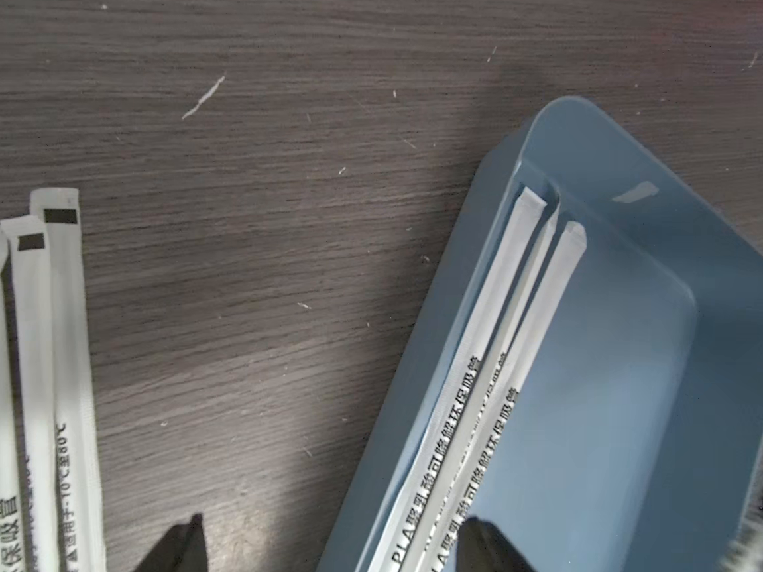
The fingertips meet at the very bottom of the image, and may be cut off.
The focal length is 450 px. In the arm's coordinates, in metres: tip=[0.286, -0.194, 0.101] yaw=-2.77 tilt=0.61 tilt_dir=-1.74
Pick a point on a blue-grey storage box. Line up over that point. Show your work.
Blue-grey storage box: pixel (614, 492)
Where the gripper would land: (247, 448)
Error right in the picture ≈ 0.193 m
Error up in the picture ≈ -0.039 m
Picture right, in the arm's axes = (cos(yaw), sin(yaw)) = (cos(-2.77), sin(-2.77)) = (-0.932, -0.363)
Picture up, in the arm's axes = (-sin(yaw), cos(yaw)) = (0.363, -0.932)
Move = error right × picture right + error up × picture up = 0.193 × (-0.932, -0.363) + (-0.039) × (0.363, -0.932) = (-0.194, -0.034) m
Target = tip + move = (0.286, -0.194) + (-0.194, -0.034) = (0.092, -0.228) m
Length of the move = √((-0.194)² + (-0.034)²) = 0.197 m
Lined up before moving (within 0.02 m)? 0.197 ≥ 0.02, so no
